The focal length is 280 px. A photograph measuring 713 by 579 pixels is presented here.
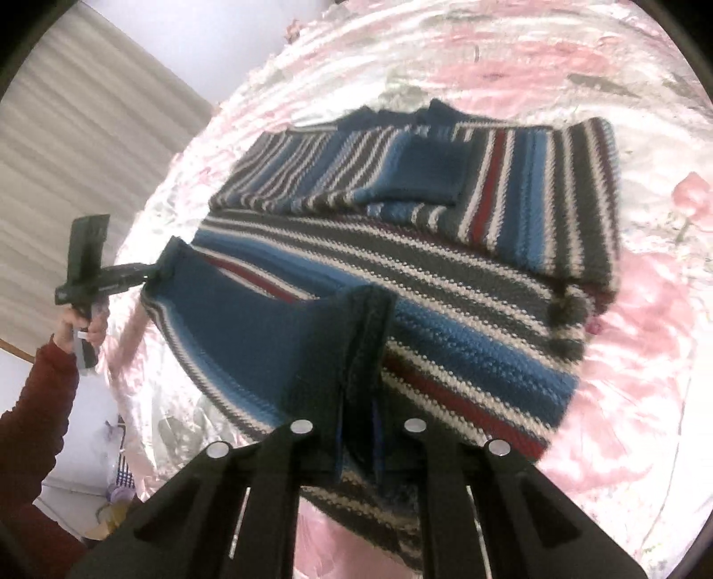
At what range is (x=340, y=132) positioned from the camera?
1.127 feet

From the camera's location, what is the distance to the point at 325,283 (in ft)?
0.80

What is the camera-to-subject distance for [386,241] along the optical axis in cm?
23.4

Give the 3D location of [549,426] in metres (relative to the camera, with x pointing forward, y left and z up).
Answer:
(0.117, -0.112, -0.071)

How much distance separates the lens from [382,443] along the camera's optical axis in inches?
2.84

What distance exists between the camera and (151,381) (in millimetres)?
319

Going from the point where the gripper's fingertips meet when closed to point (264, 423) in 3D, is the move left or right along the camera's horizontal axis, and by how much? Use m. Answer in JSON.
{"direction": "left", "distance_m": 0.071}

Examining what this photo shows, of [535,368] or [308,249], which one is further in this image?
[308,249]

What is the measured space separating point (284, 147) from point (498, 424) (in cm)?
47.1

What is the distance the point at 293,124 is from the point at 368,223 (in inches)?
13.04

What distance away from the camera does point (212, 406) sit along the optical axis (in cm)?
25.7

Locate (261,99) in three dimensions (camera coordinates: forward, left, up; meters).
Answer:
(0.578, 0.265, 0.573)

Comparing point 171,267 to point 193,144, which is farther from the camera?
point 193,144

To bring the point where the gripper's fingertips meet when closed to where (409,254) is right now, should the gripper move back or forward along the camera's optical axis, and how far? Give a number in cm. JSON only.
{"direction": "forward", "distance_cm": 8.8}

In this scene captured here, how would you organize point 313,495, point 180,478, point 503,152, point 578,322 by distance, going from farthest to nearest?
point 503,152 → point 313,495 → point 578,322 → point 180,478

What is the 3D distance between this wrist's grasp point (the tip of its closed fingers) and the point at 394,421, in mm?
50

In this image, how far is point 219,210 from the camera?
1.293 feet

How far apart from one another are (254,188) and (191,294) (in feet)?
0.63

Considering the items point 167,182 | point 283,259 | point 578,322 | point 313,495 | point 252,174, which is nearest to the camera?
point 578,322

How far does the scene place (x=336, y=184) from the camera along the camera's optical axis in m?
0.29

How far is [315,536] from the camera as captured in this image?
0.16 m

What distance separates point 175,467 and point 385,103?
60.4cm

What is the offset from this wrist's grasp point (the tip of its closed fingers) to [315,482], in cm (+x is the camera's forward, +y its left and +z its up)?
(-6.6, 1.2, -1.3)

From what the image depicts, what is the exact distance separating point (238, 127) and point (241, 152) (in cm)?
18.3

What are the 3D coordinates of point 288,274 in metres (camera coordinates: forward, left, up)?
(0.270, 0.069, 0.029)

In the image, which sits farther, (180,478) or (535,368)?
(535,368)

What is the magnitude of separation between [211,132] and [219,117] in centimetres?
9.5
